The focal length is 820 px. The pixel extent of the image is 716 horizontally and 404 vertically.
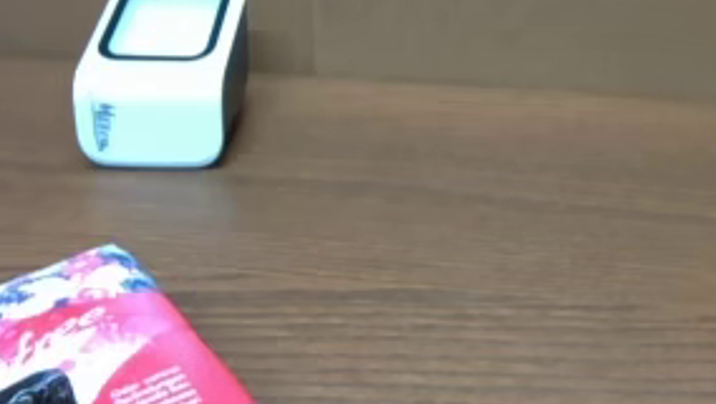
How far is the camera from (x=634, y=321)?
38.8 cm

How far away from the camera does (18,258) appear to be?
0.453 meters

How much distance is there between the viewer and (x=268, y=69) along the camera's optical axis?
671mm

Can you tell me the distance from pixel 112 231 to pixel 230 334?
0.118 m

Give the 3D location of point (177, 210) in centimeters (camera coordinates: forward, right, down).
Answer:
(49.0, -10.0, 0.3)

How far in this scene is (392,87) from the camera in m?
0.635

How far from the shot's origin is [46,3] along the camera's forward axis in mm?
680

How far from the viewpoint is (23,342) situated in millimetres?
307

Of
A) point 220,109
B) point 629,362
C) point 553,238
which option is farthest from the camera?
point 220,109

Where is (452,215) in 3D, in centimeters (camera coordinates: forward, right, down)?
(47.4, 5.6, 0.7)

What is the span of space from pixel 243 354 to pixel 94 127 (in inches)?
8.11

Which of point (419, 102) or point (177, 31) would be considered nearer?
point (177, 31)

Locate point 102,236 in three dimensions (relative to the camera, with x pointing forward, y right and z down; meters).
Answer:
(0.469, -0.135, 0.017)

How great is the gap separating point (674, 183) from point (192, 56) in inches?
12.22

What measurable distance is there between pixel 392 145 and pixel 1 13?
1.184 ft

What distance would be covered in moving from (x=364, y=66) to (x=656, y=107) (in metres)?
0.231

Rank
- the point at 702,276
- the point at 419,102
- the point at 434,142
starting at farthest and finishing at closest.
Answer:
the point at 419,102 → the point at 434,142 → the point at 702,276

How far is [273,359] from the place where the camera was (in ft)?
1.245

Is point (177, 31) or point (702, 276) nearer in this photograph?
point (702, 276)

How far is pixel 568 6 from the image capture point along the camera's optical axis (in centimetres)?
59.0

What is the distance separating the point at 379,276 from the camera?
427 mm

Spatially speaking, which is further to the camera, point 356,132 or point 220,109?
point 356,132

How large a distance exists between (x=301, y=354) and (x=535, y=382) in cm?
10.5
